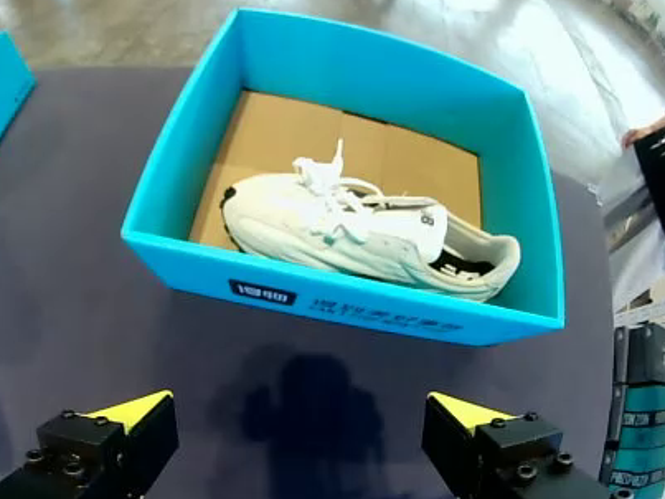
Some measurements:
depth at the spot at (278, 314) (inches): 13.9
depth order the spot at (395, 93) vs the spot at (245, 321) - farther: spot at (395, 93)
the spot at (396, 14) distance from viewpoint (inches): 76.5
camera-to-spot at (88, 15) distance (inches): 60.6
the spot at (406, 349) z distance from camera (inches): 14.4
the spot at (66, 33) observed depth (inches): 57.3
dist the spot at (245, 321) to the spot at (406, 349) (inches): 7.0
